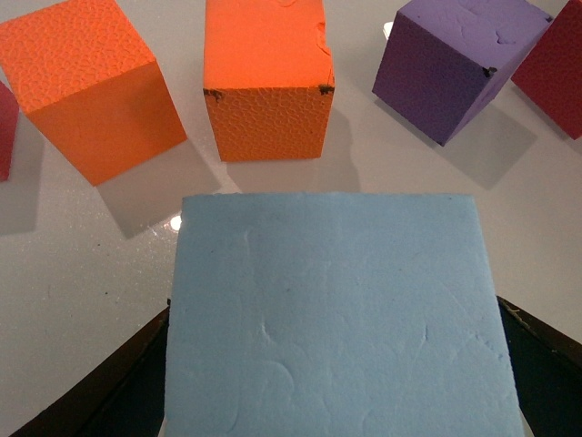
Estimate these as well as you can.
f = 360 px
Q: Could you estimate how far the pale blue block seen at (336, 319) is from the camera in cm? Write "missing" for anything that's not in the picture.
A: 6.6 centimetres
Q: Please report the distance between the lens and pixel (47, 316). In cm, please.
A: 17.5 centimetres
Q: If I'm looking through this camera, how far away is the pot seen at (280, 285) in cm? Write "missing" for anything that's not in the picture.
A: missing
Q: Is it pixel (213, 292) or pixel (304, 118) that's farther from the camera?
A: Pixel (304, 118)
